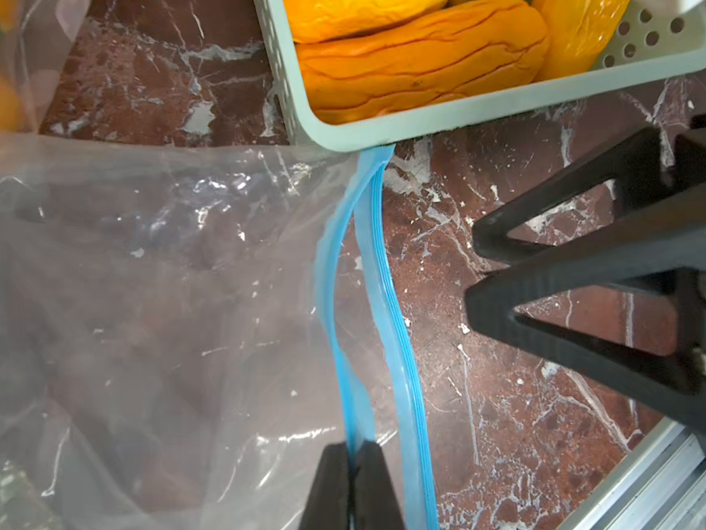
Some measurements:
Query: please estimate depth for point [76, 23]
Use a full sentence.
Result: In camera coordinates, point [76, 23] has a depth of 184 millimetres.
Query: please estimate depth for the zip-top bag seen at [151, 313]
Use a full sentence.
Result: In camera coordinates, the zip-top bag seen at [151, 313] has a depth of 223 millimetres.
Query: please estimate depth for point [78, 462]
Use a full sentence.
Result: In camera coordinates, point [78, 462] has a depth of 213 millimetres.
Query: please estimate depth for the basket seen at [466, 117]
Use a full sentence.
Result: In camera coordinates, the basket seen at [466, 117] has a depth of 186 millimetres.
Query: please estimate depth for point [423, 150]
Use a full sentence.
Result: In camera coordinates, point [423, 150] has a depth of 269 millimetres.
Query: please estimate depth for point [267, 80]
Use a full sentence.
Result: In camera coordinates, point [267, 80] has a depth of 241 millimetres.
